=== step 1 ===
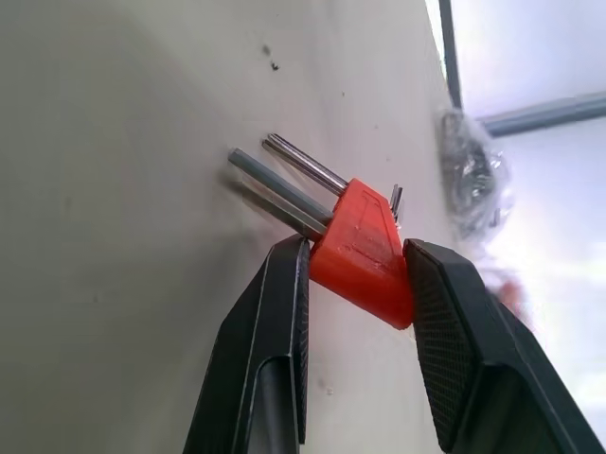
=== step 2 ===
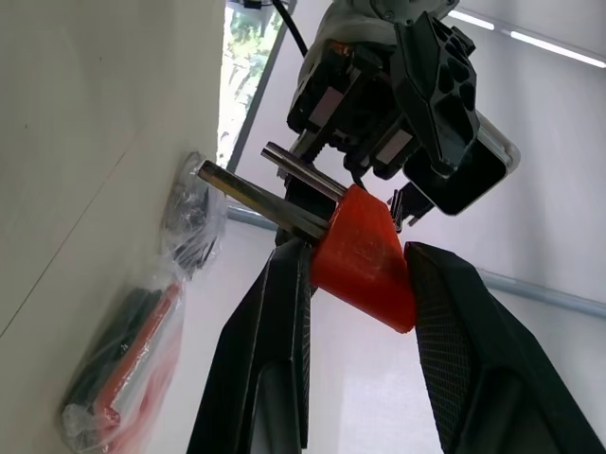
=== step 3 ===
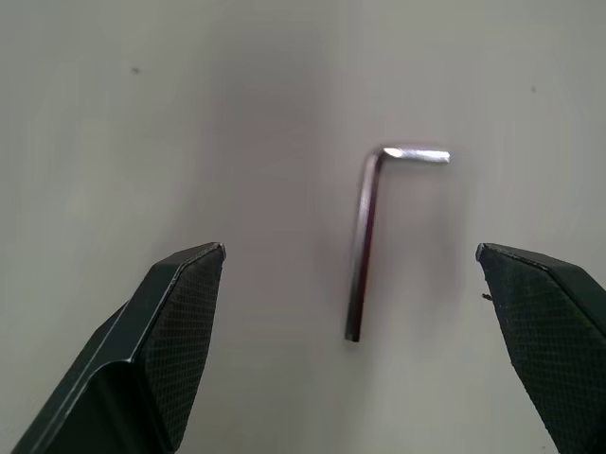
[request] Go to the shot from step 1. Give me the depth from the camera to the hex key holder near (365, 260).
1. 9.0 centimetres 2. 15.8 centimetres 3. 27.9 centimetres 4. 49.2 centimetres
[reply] 1
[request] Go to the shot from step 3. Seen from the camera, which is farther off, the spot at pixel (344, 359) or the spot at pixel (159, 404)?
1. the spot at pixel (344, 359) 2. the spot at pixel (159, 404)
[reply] 1
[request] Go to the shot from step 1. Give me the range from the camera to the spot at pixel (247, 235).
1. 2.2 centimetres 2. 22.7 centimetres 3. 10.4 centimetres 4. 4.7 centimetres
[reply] 3
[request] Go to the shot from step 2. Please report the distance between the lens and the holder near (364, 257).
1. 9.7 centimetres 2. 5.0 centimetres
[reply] 1
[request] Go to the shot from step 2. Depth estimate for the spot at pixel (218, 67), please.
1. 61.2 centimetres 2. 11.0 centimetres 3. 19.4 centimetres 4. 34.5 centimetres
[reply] 1
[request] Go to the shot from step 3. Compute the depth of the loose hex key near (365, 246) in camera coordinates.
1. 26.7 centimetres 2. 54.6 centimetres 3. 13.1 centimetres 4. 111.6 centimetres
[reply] 3
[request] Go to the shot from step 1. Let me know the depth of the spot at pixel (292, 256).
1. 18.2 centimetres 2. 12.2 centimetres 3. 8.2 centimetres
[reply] 3
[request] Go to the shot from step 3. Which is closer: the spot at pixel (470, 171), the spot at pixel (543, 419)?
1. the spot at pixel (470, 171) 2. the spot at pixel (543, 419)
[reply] 2
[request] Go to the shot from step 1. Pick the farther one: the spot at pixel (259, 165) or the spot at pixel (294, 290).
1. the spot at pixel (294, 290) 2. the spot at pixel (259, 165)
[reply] 2
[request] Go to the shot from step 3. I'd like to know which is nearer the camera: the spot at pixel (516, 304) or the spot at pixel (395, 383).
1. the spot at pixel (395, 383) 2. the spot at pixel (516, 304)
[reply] 2
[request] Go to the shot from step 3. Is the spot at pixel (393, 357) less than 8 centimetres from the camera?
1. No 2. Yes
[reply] 1
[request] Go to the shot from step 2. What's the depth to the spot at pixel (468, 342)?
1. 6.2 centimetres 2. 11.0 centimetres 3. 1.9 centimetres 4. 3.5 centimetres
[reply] 1
